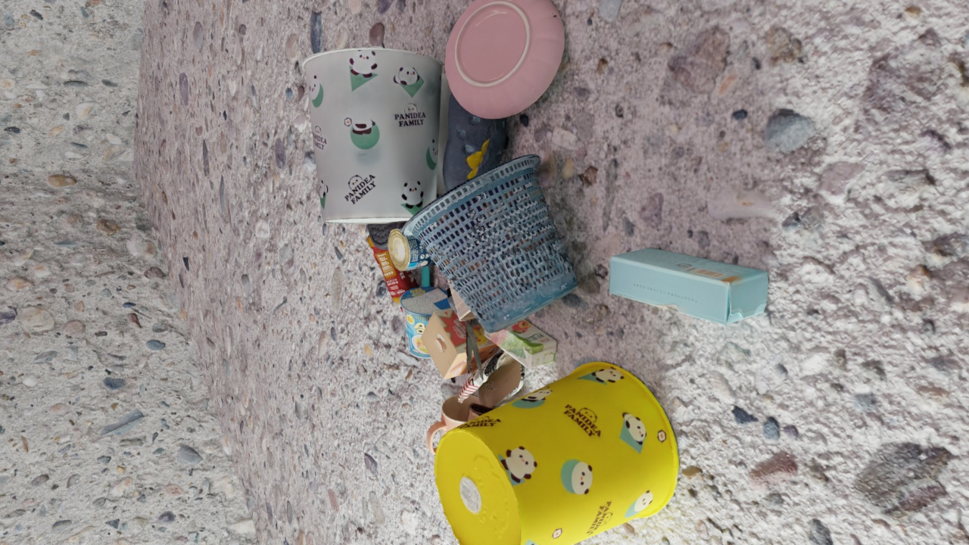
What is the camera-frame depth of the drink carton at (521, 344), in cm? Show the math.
Edges: (485, 332), (554, 358)
True size parallel to the image plane ≈ 11.8 cm
Size in the image = √((554 - 485)² + (358 - 332)²) = 74 px
Focal length ≈ 690 px
Depth = focal length × true size / size in the image = 690 × 11.8 / 74 = 110.0 cm
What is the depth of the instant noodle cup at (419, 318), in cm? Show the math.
Edges: (426, 286), (426, 358)
True size parallel to the image plane ≈ 13.3 cm
Size in the image = 358 - 286 = 72 px
Depth = focal length × true size / size in the image = 690 × 13.3 / 72 = 127.5 cm
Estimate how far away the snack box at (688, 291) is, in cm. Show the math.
Edges: (609, 270), (767, 302)
True size parallel to the image plane ≈ 18.9 cm
Size in the image = √((767 - 609)² + (302 - 270)²) = 161 px
Depth = focal length × true size / size in the image = 690 × 18.9 / 161 = 81.0 cm
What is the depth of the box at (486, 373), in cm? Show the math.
Edges: (458, 401), (508, 354)
True size parallel to the image plane ≈ 11.6 cm
Size in the image = √((508 - 458)² + (401 - 354)²) = 69 px
Depth = focal length × true size / size in the image = 690 × 11.6 / 69 = 116.0 cm
